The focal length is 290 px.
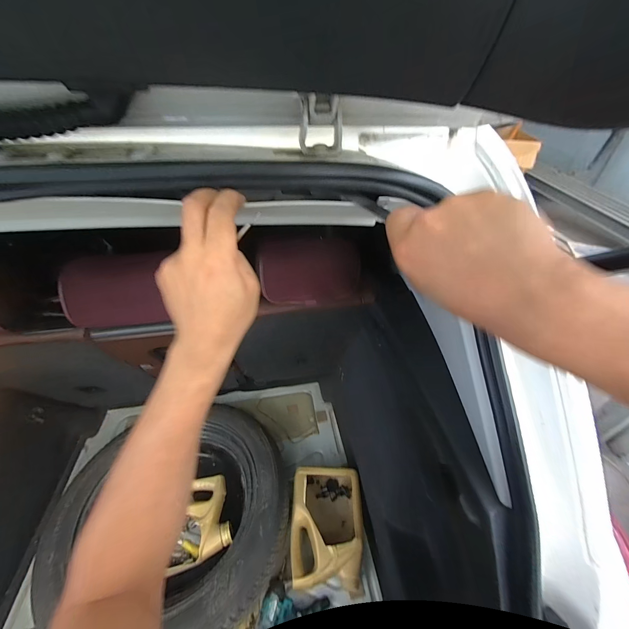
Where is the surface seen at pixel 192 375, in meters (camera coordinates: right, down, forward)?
(-0.102, 0.051, 0.241)

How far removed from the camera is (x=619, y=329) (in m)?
0.136

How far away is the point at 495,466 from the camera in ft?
1.192

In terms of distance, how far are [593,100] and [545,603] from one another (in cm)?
53.9

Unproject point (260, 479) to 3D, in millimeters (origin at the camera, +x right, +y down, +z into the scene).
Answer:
(-161, 495, 868)

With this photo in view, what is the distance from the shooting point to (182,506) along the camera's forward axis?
26.5 centimetres

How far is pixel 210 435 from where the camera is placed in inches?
40.69

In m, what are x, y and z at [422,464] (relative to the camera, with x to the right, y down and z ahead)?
(0.184, 0.255, 0.491)

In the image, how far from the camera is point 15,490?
874mm

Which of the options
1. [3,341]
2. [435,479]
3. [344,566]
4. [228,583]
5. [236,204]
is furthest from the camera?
[344,566]

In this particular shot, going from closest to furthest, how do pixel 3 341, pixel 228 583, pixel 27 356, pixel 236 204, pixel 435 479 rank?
pixel 236 204 → pixel 435 479 → pixel 3 341 → pixel 228 583 → pixel 27 356

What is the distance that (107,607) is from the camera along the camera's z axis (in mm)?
222

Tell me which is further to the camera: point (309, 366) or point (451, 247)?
point (309, 366)

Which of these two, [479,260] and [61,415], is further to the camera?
[61,415]

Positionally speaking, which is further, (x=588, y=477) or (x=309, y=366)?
(x=309, y=366)

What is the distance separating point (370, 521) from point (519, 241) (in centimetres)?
97.4

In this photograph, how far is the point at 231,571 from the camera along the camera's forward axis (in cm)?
71.0

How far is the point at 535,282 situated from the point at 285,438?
108.9 centimetres

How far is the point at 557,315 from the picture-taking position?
145 millimetres

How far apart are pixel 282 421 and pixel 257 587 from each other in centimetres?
50.5

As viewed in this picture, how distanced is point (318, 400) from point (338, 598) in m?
0.605

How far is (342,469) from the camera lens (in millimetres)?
933

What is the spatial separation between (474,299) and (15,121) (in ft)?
1.247
